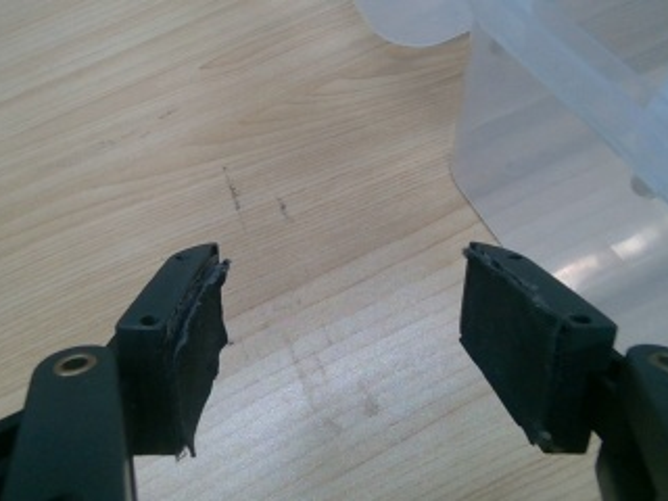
- depth to the box wall seen at [575, 178]: 14.9 centimeters
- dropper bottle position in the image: not visible
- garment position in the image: not visible
